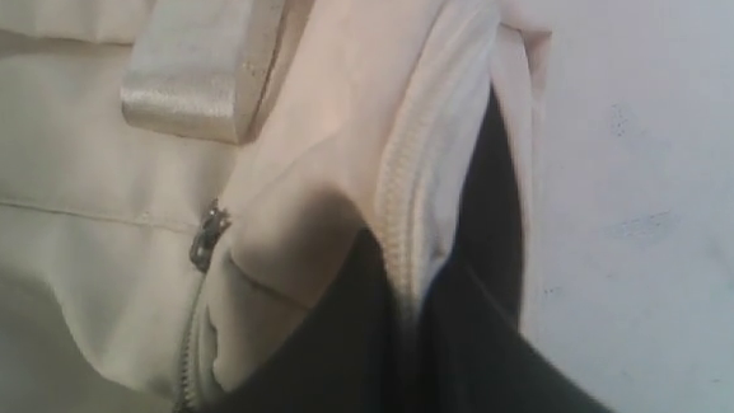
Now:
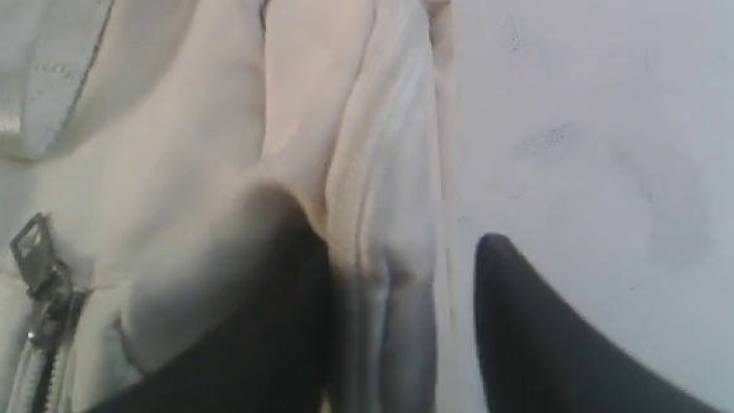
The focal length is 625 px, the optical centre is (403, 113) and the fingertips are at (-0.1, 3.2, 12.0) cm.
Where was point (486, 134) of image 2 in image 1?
[585, 209]
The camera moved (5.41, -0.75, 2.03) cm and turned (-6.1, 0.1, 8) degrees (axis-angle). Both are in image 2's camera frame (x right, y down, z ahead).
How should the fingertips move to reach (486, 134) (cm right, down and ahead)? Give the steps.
Same point in image 1: (585, 209)
Lens distortion: small
With the camera's turn undone = (585, 209) rotated by (6.1, -0.1, -8) degrees = (589, 116)
Parallax in x = 589 − 486 = 103 px
Pixels from centre = 589 − 403 = 186 px
Depth = (focal length × move right − pixels from centre × move ahead) ÷ parallax = (625 × 5.41 − 186 × 2.03) ÷ 103 = (3381.25 − 377.58) ÷ 103 = 3003.67 ÷ 103 = 29.2 cm
Right of the camera = (x − centre x) × depth ÷ focal length = (486 − 403) × 29.2 ÷ 625 = 3.9 cm
Down from the camera = (y − centre y) × depth ÷ focal length = (134 − 113) × 29.2 ÷ 625 = 1.0 cm
Offset = (right, down, depth) − fingertips = (3.9, 1.0, 29.2) − (-0.1, 3.2, 12.0) = (4.0, -2.2, 17.2) cm
Between the fingers? no
